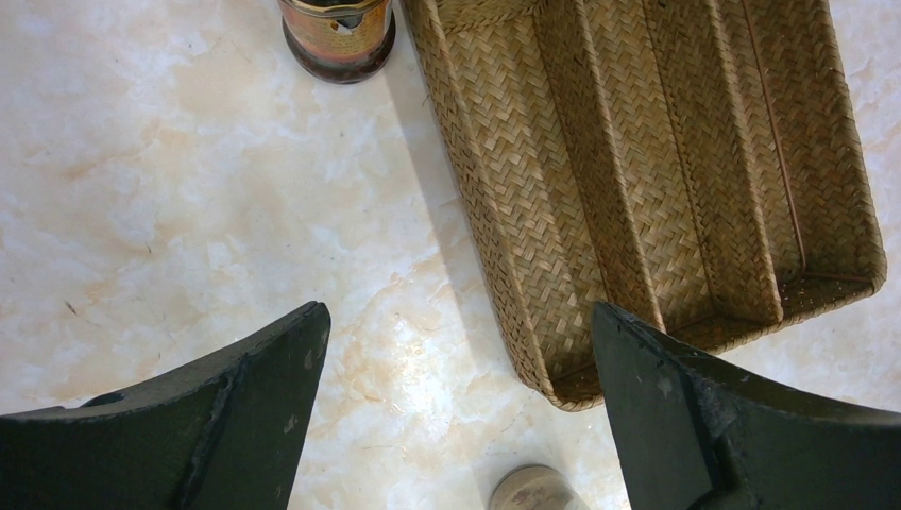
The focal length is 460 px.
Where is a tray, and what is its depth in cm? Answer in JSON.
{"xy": [638, 159], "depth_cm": 33.6}
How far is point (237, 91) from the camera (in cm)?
28.5
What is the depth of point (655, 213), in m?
0.34
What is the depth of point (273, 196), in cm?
29.2
